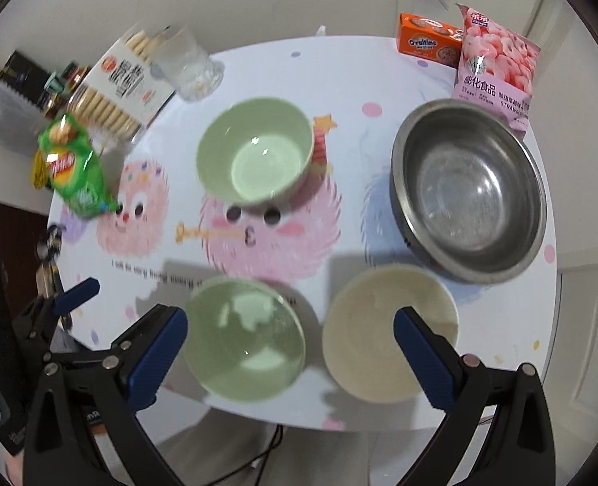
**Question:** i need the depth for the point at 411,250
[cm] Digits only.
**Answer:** 23

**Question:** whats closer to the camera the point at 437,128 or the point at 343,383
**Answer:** point at 343,383

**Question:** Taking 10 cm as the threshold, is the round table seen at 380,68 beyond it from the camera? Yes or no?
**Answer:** Yes

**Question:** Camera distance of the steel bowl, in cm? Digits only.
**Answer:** 22

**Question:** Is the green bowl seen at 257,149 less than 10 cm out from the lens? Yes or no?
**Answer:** No

